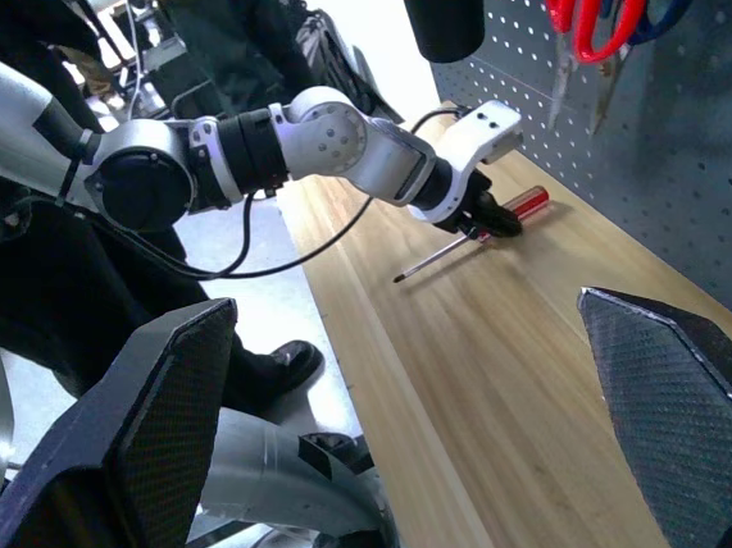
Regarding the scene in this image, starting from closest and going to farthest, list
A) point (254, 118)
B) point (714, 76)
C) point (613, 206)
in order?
point (714, 76) < point (254, 118) < point (613, 206)

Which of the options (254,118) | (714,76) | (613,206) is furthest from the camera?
(613,206)

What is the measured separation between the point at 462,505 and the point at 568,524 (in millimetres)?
67

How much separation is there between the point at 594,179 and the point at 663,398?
444mm

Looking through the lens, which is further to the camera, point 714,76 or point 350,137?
point 350,137

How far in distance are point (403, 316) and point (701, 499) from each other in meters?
0.406

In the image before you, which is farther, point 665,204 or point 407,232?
point 407,232

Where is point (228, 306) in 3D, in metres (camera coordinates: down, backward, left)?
(0.007, -0.103, 0.028)

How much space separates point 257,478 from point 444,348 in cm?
23.6

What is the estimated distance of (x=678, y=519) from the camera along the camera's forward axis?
0.073m

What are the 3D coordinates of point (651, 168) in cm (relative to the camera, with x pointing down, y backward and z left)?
(-8.2, -38.7, -22.0)

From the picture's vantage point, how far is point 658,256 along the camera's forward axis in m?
0.429

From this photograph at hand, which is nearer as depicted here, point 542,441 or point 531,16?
point 542,441

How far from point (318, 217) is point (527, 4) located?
12.84 inches

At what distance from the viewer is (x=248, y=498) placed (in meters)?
0.511

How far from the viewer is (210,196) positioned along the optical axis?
36.7 centimetres

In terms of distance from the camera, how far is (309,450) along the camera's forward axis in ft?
1.863

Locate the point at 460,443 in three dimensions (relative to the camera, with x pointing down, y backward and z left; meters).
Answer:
(0.124, -0.367, -0.069)

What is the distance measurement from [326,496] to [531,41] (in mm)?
510

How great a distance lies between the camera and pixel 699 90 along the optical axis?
30.7 cm

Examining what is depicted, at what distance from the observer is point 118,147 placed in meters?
0.319

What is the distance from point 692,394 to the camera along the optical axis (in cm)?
6.9

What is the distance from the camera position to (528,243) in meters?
0.488
